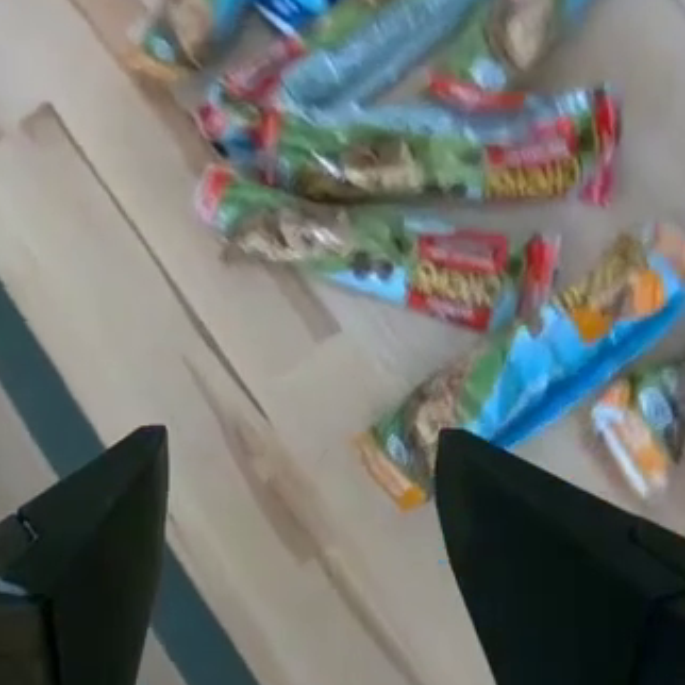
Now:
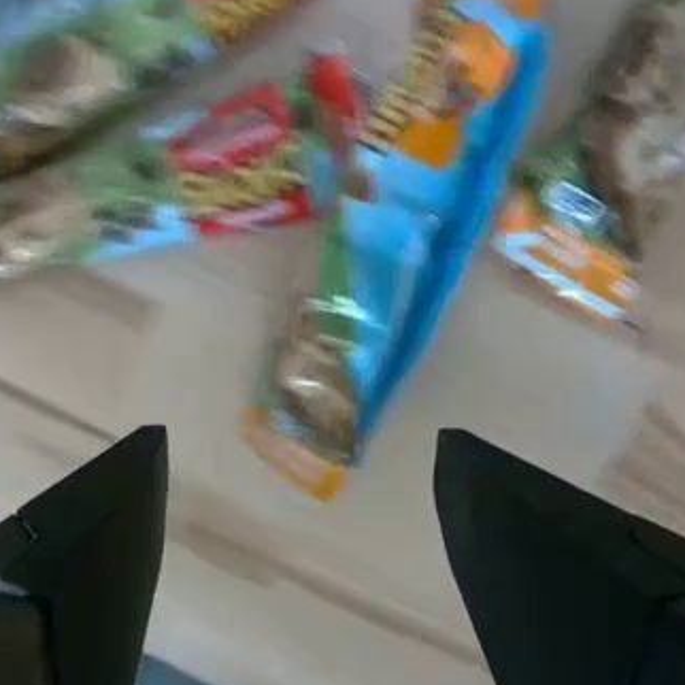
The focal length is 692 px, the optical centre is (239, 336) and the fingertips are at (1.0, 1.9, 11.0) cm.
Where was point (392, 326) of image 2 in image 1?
[500, 424]
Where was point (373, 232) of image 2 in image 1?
[523, 358]
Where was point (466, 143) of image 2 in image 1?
[605, 337]
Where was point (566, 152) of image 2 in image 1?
[665, 373]
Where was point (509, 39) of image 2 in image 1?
[668, 289]
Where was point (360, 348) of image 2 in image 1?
[477, 426]
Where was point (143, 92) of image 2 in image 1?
[422, 197]
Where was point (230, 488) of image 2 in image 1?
[318, 475]
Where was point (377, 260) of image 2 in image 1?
[515, 377]
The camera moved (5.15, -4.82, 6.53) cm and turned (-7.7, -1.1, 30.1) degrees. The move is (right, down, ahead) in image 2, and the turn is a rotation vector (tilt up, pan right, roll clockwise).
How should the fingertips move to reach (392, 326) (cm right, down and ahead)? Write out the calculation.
Match in image 1: (500, 424)
Lens distortion: small
With the camera's turn undone = (500, 424) rotated by (7.7, 1.1, -30.1) degrees = (501, 187)
Parallax in y = 187 - 326 = -139 px
Pixels from centre = 187 - 336 = -149 px
Depth = (focal length * move down - pixels from centre * move ahead) / parallax = (692 * (-4.82) - (-149) * 6.53) / (-139) = (-3335.44 - (-972.97)) / (-139) = -2362.47 / (-139) = 17.0 cm
Right of the camera = (x - centre x) * depth / focal length = (392 - 239) * 17.0 / 692 = 3.8 cm
Down from the camera = (y - centre y) * depth / focal length = (326 - 336) * 17.0 / 692 = -0.2 cm
Offset = (right, down, depth) - fingertips = (3.8, -0.2, 17.0) - (1.0, 1.9, 11.0) = (2.8, -2.1, 6.0) cm
Between the fingers? no
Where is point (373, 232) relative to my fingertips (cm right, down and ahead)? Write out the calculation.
Match in image 1: (523, 358)
Lens distortion: small
With the camera's turn undone = (523, 358) rotated by (7.7, 1.1, -30.1) degrees = (491, 115)
Parallax in x = 491 - 373 = 118 px
Pixels from centre = 491 - 239 = 252 px
Depth = (focal length * move right - pixels from centre * move ahead) / parallax = (692 * 5.15 - 252 * 6.53) / 118 = (3563.8 - 1645.56) / 118 = 1918.24 / 118 = 16.3 cm
Right of the camera = (x - centre x) * depth / focal length = (373 - 239) * 16.3 / 692 = 3.2 cm
Down from the camera = (y - centre y) * depth / focal length = (232 - 336) * 16.3 / 692 = -2.4 cm
Offset = (right, down, depth) - fingertips = (3.2, -2.4, 16.3) - (1.0, 1.9, 11.0) = (2.2, -4.3, 5.3) cm
Between the fingers? no
